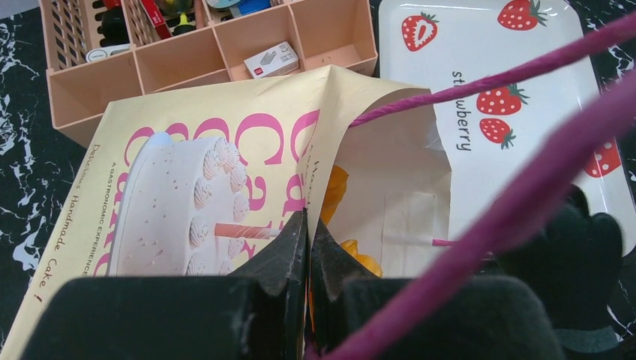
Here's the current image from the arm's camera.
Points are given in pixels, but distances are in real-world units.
[request] How far is the spot at (x=399, y=265) from the spot at (x=544, y=111)? Reply in plain English.
[reply] About 29.8 centimetres apart.
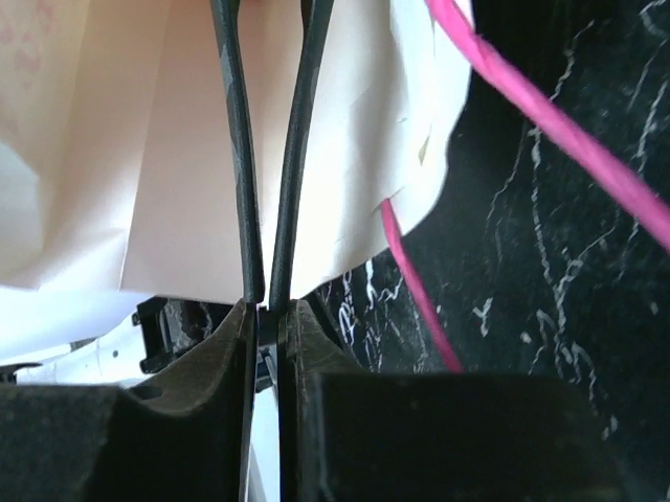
[request] How far is the spot at (x=604, y=88) from the spot at (x=182, y=461)? Reply in plain English.
[reply] About 10.5 centimetres apart.
